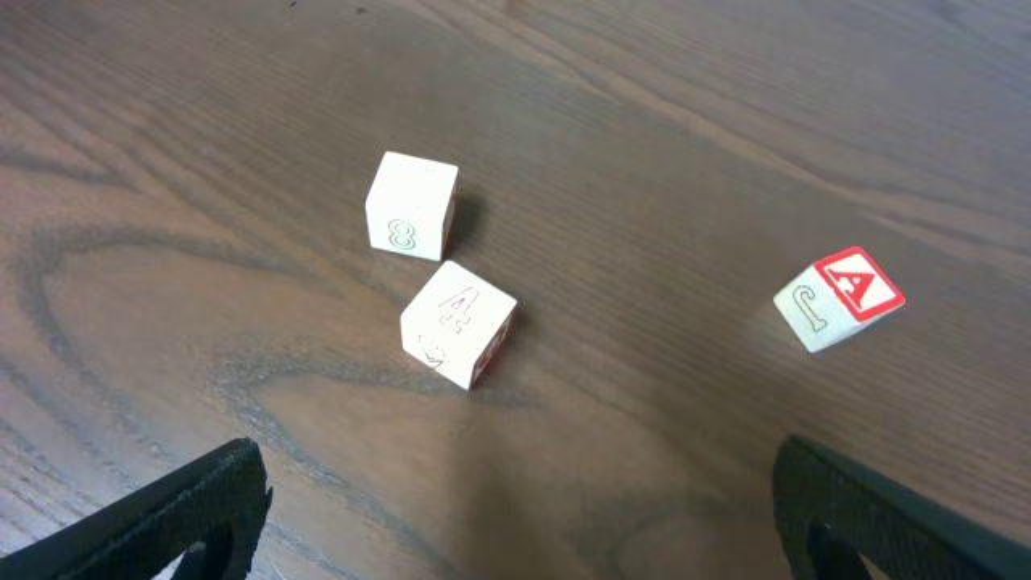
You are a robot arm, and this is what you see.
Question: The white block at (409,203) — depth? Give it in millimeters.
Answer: 196

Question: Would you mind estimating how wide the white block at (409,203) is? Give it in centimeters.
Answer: 3.2

